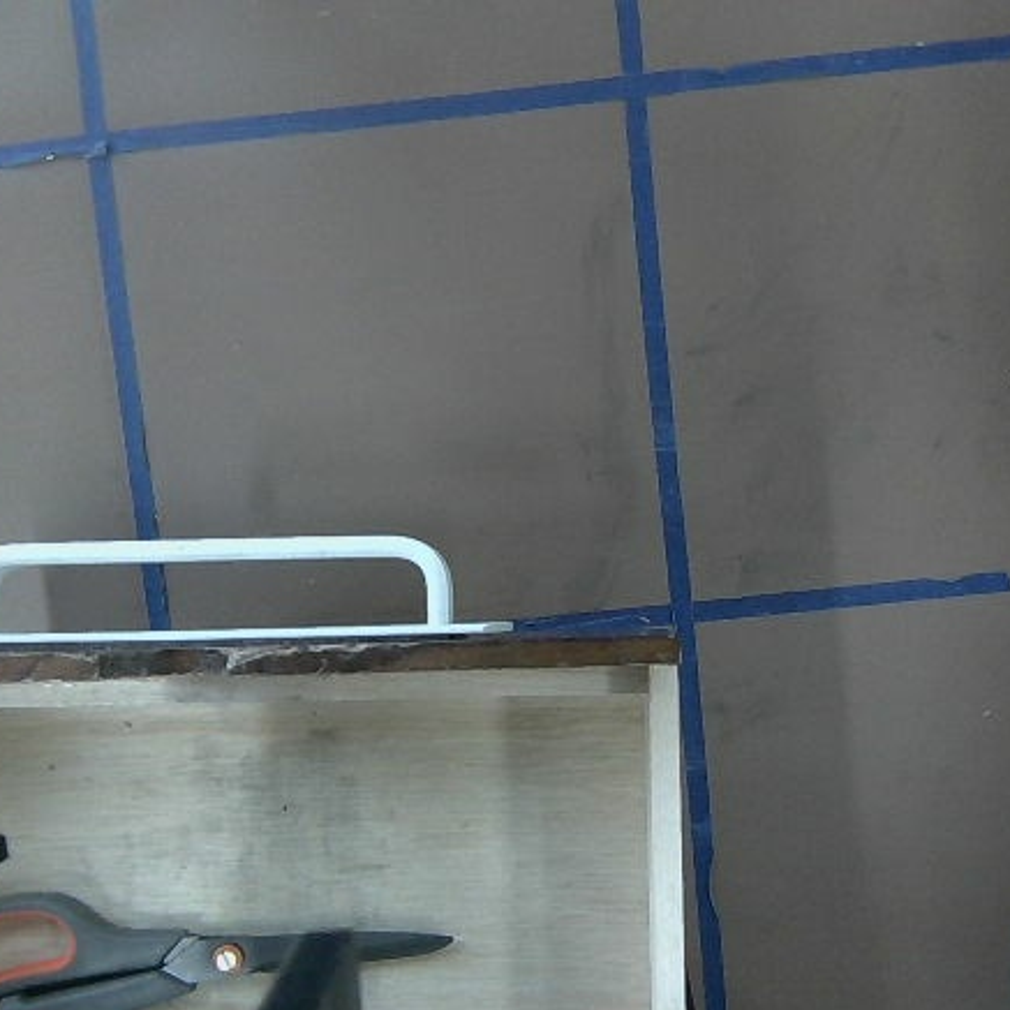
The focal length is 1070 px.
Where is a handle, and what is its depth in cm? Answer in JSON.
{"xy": [21, 941], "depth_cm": 38.6}
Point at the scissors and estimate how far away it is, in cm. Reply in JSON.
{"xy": [68, 971], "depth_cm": 38.2}
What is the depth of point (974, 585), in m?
0.502
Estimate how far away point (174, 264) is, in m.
0.489
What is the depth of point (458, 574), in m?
0.502
